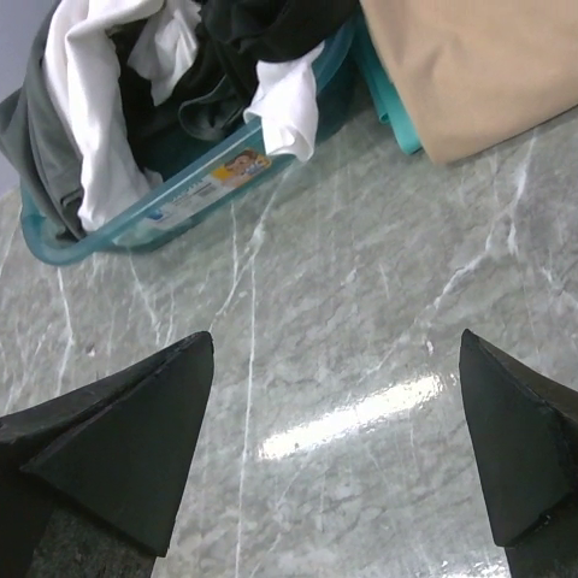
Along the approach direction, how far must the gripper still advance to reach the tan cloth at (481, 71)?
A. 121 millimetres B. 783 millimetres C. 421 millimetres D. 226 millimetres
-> D.
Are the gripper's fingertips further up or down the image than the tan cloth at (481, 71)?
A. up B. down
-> B.
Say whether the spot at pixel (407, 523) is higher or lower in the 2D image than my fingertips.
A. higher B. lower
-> B.
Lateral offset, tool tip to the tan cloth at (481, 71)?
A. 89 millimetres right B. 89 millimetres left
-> A.
